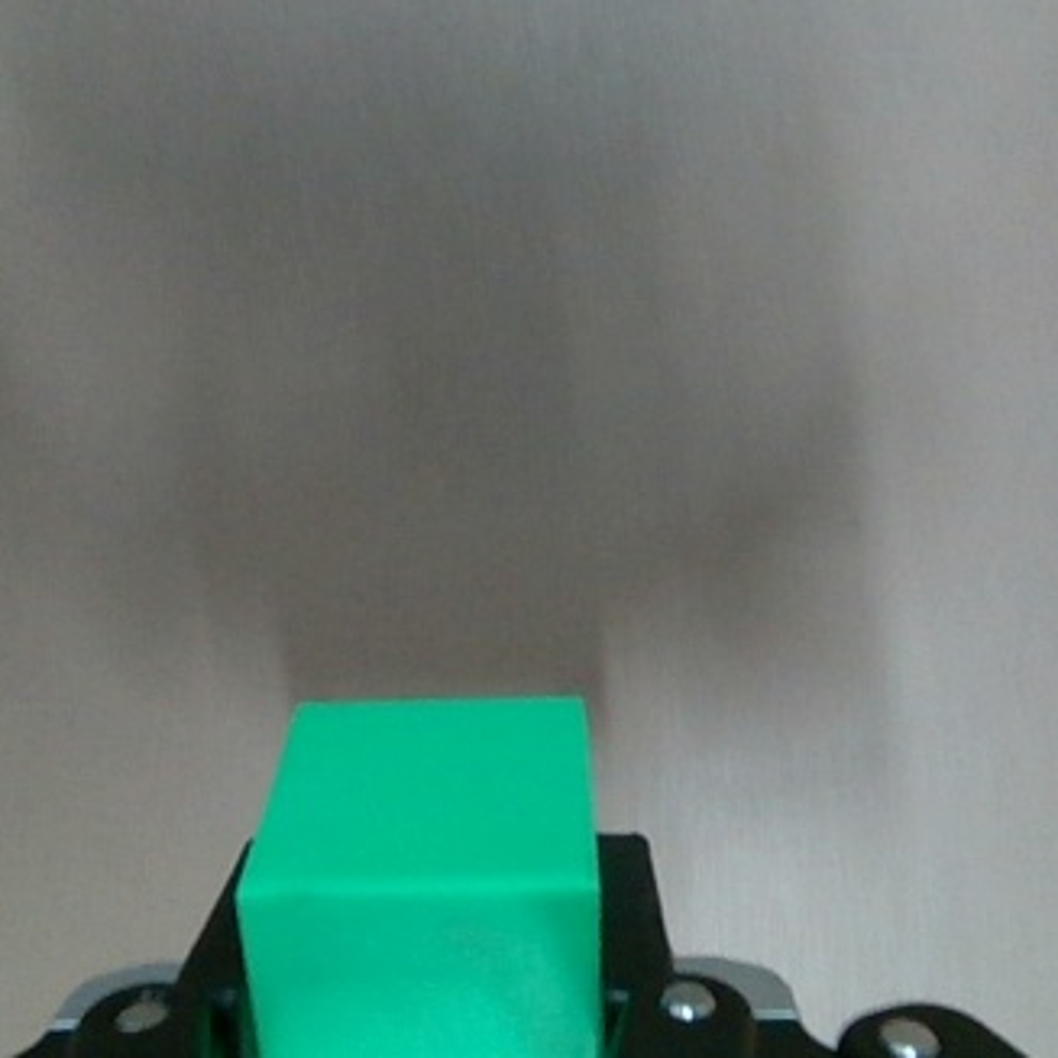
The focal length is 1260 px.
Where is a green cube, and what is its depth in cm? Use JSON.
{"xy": [415, 901], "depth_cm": 11.5}
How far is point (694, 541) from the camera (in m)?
0.19
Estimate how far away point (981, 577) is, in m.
0.19
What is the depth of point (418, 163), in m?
0.19
